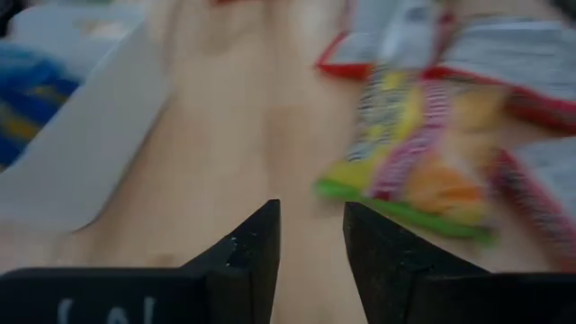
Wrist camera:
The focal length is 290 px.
Of point [225, 202] and the green-yellow packet at [406, 171], the more remote from the camera is point [225, 202].
Point [76, 22] has a depth from the camera of 266 mm.
Relative to the camera, point [127, 88] sits at a depth of 247 mm.
Comparing point [457, 224] with point [260, 131], the object at greater depth is point [260, 131].
Point [16, 234] is farther from the camera than point [487, 250] by 39 mm.
